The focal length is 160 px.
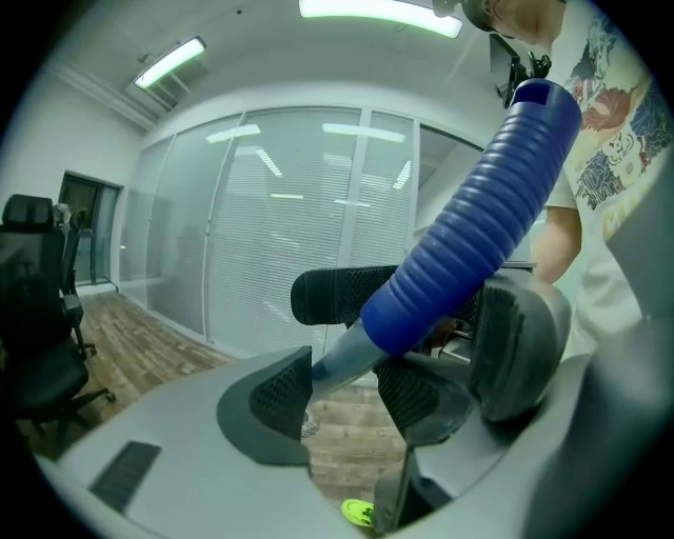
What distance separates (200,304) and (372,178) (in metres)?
1.964

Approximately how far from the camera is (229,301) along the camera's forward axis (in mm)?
1244

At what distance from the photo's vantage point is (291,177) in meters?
1.159

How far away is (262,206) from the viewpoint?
1183 millimetres

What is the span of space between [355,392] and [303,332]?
2.232 feet

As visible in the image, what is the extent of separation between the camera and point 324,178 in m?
1.153

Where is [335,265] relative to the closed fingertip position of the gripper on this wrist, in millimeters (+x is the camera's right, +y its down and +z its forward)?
(-61, -84, 1083)

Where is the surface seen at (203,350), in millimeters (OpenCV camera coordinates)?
(-1392, 808, 1191)

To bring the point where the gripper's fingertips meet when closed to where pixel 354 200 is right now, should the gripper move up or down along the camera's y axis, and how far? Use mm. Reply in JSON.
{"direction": "up", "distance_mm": 585}

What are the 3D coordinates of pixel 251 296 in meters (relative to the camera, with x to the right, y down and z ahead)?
(-0.777, 0.226, 1.233)

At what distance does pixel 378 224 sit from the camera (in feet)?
3.819

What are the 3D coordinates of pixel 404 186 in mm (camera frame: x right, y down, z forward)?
(498, -664, 1133)

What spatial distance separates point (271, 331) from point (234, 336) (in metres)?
0.422

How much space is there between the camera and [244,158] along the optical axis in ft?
3.769

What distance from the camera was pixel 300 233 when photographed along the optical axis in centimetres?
119.0

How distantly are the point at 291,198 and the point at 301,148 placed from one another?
465 millimetres

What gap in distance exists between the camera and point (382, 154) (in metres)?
1.116

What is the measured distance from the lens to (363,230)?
46.07 inches

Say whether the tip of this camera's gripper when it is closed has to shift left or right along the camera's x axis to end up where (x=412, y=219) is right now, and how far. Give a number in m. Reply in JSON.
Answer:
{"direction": "right", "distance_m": 0.534}

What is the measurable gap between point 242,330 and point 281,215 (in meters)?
1.076

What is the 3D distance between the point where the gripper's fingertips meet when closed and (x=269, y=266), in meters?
1.260

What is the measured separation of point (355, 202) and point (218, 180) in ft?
4.297
